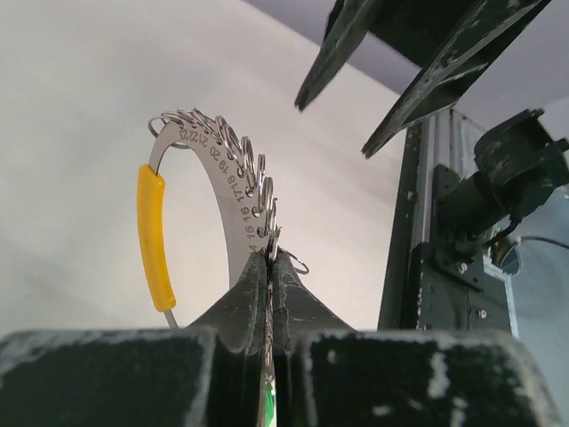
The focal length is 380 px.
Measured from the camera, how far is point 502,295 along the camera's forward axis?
1.472 feet

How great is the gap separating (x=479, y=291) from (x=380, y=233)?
0.130 meters

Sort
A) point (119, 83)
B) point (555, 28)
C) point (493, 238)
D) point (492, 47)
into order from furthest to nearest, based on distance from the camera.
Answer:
point (555, 28) → point (493, 238) → point (119, 83) → point (492, 47)

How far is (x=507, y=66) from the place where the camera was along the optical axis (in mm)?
648

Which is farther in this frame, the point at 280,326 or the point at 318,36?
the point at 318,36

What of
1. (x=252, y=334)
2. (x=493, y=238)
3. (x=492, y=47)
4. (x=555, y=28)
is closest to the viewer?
(x=252, y=334)

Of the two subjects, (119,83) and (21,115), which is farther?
(119,83)

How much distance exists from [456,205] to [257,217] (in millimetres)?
386

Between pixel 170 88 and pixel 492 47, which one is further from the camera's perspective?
pixel 170 88

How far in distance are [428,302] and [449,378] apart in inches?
15.62

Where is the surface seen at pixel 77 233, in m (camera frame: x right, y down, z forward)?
(-0.158, 0.015, 0.288)

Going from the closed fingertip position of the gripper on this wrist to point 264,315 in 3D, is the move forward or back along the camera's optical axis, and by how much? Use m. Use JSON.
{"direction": "back", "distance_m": 0.060}

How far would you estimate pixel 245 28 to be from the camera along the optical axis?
0.583 meters

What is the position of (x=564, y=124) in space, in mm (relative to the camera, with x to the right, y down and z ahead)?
(269, -85, 371)

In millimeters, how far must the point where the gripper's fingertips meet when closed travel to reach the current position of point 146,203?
78

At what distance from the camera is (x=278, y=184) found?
0.412m

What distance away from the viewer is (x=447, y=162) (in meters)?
0.588

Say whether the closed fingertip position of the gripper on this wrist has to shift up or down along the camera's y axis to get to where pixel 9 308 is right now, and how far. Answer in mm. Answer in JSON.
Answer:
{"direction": "down", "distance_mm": 43}

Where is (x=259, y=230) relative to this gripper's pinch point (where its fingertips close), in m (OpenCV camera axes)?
(-0.004, -0.012, -0.002)

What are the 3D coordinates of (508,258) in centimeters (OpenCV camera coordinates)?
(29.2, 5.9, 50.2)

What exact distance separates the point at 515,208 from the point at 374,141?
324 mm

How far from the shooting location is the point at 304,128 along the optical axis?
1.617 ft

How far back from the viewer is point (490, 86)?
0.677m

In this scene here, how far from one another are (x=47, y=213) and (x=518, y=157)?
0.435 metres

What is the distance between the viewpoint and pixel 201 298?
299 mm

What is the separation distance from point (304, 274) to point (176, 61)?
304 mm

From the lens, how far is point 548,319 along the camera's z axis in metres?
0.464
